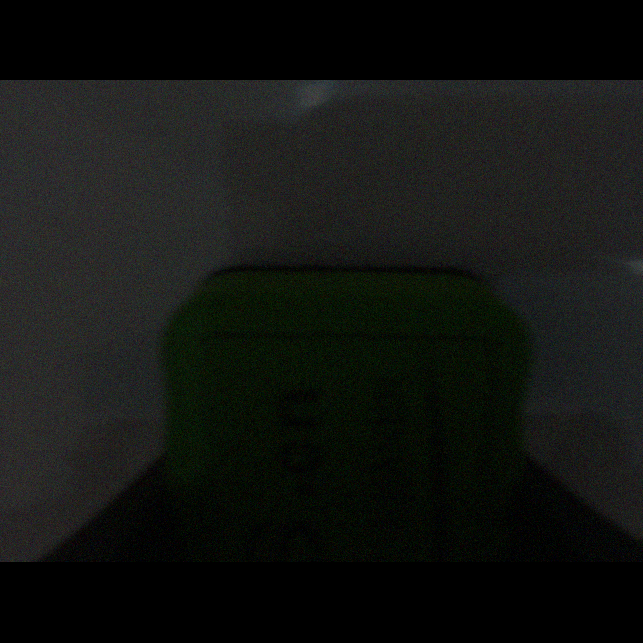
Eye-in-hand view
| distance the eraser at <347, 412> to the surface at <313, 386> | 0.007 m |
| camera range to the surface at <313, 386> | 0.094 m |
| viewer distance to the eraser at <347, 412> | 0.095 m |
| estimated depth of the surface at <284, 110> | 0.105 m |
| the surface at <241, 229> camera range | 0.112 m |
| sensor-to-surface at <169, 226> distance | 0.112 m |
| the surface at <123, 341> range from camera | 0.120 m |
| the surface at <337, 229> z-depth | 0.111 m |
